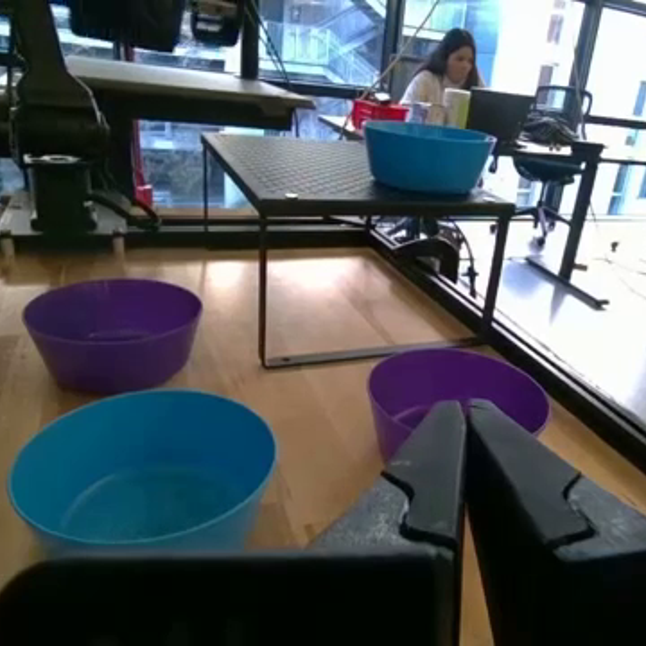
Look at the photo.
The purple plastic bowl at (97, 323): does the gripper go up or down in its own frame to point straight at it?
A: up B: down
B
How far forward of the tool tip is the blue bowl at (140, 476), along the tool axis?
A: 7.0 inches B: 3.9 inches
A
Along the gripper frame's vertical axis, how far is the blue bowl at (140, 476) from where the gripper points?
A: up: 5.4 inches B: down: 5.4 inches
B
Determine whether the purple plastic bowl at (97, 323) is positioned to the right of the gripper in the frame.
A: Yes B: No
B
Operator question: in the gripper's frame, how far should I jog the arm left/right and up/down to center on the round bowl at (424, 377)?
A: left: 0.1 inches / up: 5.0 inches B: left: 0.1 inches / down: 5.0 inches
B
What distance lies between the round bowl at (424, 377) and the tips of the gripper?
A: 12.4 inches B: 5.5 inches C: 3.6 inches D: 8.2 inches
A
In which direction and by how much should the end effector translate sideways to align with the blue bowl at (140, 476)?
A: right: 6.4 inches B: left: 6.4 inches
B
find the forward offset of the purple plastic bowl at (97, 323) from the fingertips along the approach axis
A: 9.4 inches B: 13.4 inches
B
